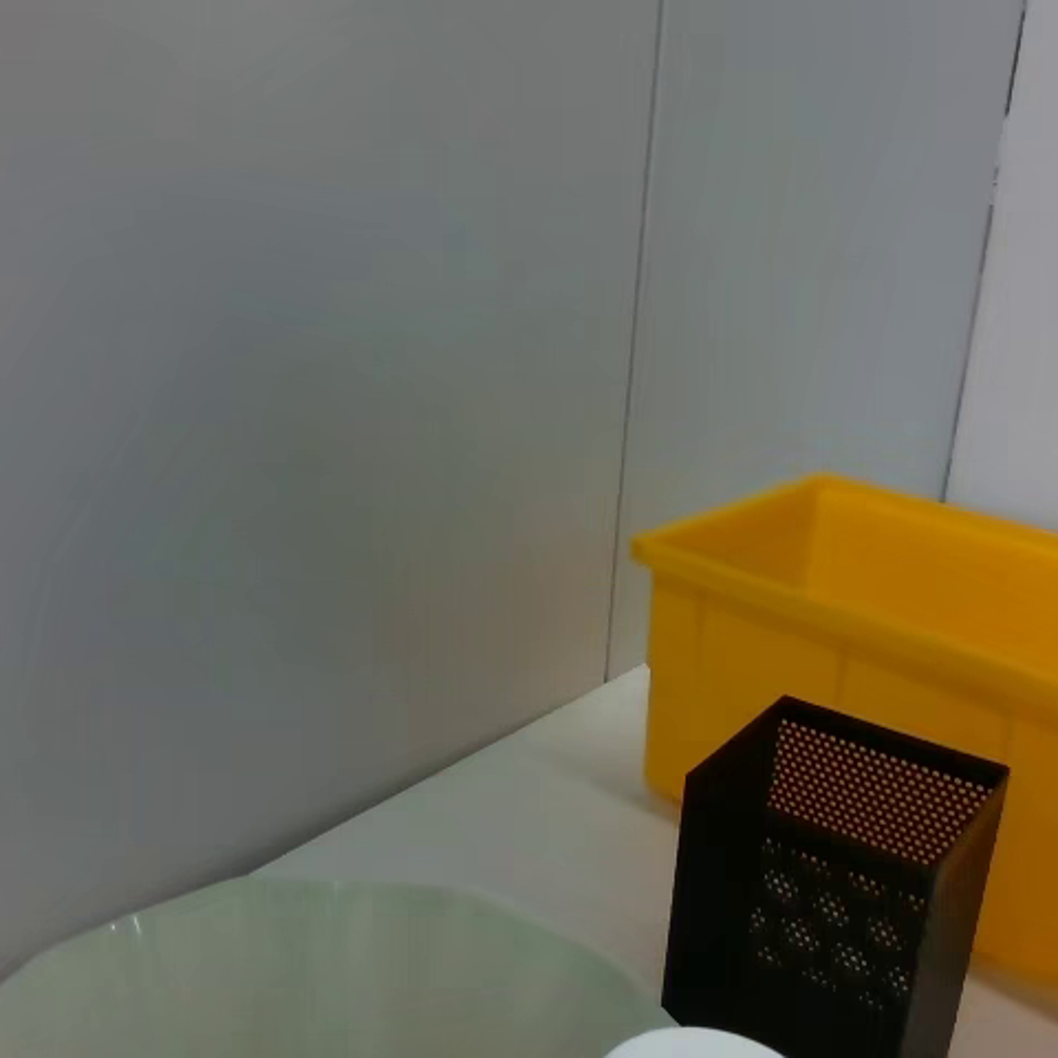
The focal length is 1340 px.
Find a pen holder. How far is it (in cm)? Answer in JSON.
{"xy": [823, 882], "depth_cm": 37.6}
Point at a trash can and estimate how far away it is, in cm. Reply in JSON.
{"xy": [902, 598], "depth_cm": 61.0}
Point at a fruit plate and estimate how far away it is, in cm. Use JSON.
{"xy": [307, 951], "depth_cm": 43.0}
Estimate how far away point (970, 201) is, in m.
0.872
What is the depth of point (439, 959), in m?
0.423
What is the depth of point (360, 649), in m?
0.564
